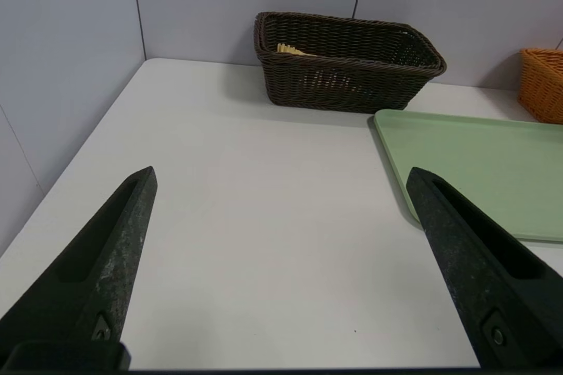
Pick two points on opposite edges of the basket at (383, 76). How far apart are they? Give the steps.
Physical size ≈ 26.7 cm
Edges: (257, 55), (440, 74)
Apparent size = √((440 − 257)² + (74 − 55)²) = 184 px
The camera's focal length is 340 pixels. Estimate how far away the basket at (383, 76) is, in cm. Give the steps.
Distance = focal length × physical size ÷ apparent size = 340 × 26.7 ÷ 184 = 49.3 cm
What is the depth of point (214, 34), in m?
0.659
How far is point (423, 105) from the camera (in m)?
0.602
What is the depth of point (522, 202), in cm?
42.3
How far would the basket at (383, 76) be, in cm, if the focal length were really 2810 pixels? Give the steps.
Distance = focal length × physical size ÷ apparent size = 2810 × 26.7 ÷ 184 = 407.8 cm
